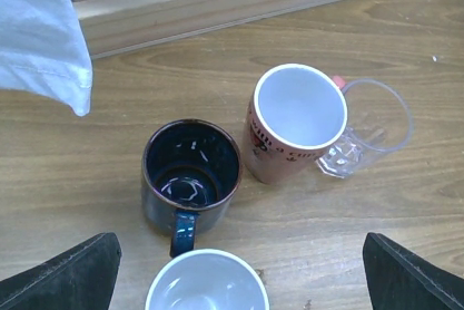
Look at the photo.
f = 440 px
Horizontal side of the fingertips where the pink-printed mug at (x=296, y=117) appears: right
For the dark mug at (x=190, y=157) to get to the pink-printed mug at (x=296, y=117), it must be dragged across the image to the right.
